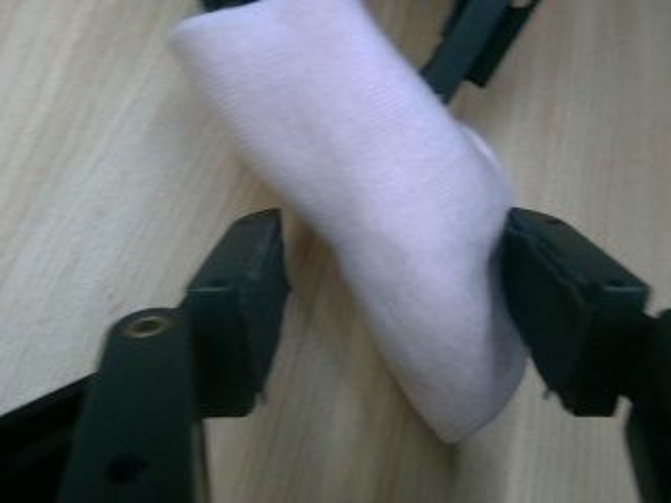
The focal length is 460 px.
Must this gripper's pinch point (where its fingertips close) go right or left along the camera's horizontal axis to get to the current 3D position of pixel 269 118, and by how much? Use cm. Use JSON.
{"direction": "left", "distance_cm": 2.9}

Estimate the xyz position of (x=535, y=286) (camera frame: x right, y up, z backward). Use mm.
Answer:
(34, -6, -75)

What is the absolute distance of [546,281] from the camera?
0.234 ft

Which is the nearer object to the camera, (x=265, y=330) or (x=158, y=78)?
(x=265, y=330)

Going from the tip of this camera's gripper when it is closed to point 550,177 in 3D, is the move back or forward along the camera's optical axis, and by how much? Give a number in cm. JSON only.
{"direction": "forward", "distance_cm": 1.8}

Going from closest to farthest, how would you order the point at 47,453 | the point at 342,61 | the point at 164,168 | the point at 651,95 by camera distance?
the point at 47,453
the point at 342,61
the point at 164,168
the point at 651,95

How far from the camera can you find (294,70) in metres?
0.09

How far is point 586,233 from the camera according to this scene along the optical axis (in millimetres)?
124

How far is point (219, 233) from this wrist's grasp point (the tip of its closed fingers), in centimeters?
4.5

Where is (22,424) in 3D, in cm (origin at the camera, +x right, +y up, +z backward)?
(-4.3, -2.4, -6.5)

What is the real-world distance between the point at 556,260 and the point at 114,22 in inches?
5.10

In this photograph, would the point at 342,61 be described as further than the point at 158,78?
No

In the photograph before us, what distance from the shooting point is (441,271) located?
3.45 inches

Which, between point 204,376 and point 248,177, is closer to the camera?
point 204,376

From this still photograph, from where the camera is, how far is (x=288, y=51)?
0.09m

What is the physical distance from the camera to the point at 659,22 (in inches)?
6.17

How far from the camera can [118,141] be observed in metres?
0.12

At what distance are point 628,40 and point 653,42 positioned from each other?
0.01 meters

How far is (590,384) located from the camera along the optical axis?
0.212ft

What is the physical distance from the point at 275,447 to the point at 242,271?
4.5 centimetres

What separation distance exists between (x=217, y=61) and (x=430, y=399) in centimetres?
8.0

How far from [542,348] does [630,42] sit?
136 millimetres

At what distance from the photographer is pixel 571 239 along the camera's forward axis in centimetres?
7.6

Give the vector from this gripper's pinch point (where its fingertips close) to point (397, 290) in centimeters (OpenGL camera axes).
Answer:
(-0.4, -0.6, 2.0)

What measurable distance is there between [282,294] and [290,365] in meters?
0.02

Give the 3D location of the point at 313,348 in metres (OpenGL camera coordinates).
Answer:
(-0.005, -0.023, -0.106)

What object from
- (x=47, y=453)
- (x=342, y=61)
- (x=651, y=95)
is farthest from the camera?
(x=651, y=95)
